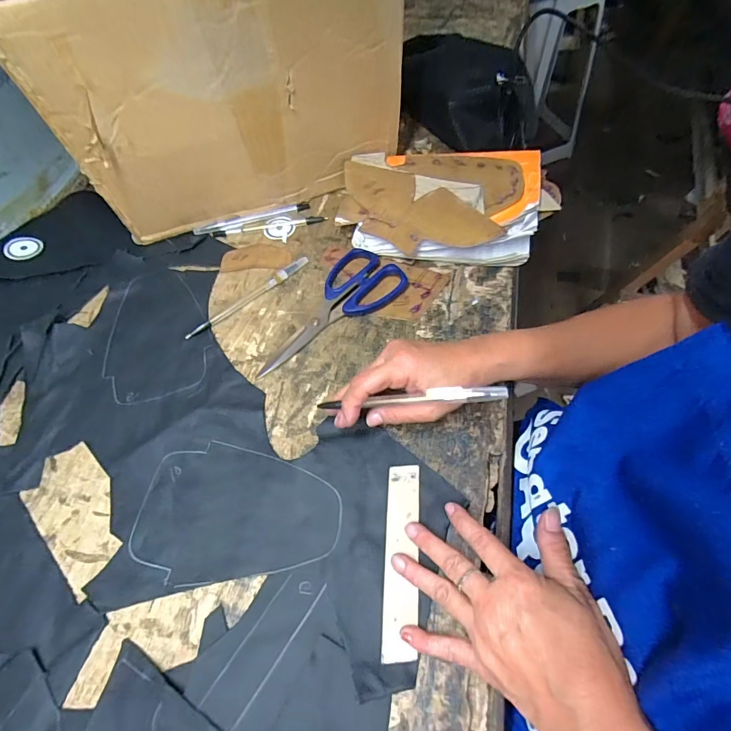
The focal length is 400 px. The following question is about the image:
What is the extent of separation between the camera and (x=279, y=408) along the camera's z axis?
0.379 metres

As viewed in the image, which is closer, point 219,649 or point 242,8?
point 219,649

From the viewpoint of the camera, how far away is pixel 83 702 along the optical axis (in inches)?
10.89

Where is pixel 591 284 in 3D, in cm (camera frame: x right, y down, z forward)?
(78.1, -27.9, 138.5)

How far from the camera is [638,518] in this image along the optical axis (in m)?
0.237

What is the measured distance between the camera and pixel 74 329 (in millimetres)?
426

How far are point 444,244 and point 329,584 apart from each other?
341mm

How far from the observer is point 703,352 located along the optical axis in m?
0.226

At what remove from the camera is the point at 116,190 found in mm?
419

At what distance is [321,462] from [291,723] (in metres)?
0.170

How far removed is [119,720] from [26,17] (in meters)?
0.495

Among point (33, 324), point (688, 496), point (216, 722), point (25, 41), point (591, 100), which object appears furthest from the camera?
point (591, 100)

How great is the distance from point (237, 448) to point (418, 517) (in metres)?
0.168

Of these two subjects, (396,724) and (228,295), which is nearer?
(396,724)

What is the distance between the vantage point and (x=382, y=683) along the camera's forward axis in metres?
0.265

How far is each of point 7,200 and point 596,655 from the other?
0.754 m

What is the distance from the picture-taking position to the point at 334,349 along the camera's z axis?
1.342ft

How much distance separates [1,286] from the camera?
1.511 ft

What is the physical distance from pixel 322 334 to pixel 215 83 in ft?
0.813

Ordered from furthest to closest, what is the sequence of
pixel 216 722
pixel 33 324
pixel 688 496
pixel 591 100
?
pixel 591 100 > pixel 33 324 > pixel 216 722 > pixel 688 496

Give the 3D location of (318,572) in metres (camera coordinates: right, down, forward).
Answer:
(-0.036, 0.157, 0.304)

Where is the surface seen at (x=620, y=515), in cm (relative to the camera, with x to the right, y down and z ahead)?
(15.7, 9.2, 24.6)

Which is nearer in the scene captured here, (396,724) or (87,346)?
(396,724)
